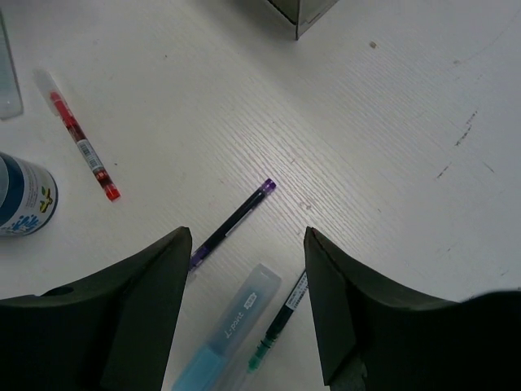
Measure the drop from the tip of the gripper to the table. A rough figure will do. 11 centimeters
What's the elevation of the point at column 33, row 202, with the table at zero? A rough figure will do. 3 centimeters
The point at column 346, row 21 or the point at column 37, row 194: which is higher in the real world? the point at column 37, row 194
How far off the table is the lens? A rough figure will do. 26 centimeters
